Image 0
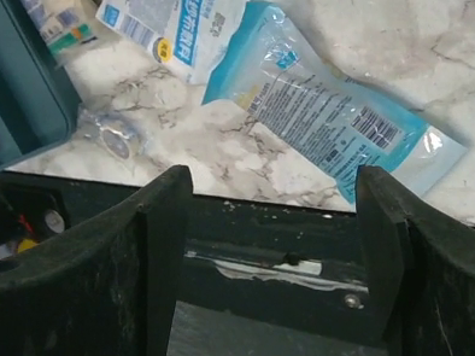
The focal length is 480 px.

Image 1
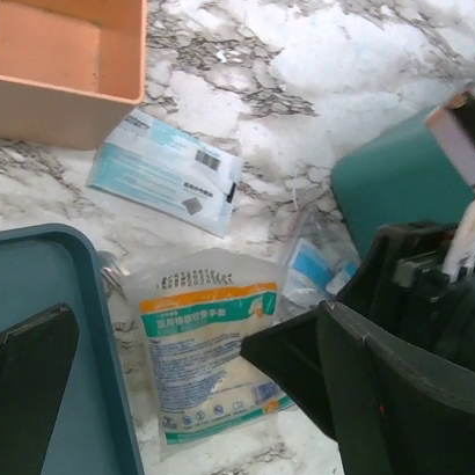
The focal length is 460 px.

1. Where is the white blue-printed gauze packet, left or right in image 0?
right
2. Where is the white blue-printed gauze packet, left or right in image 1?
left
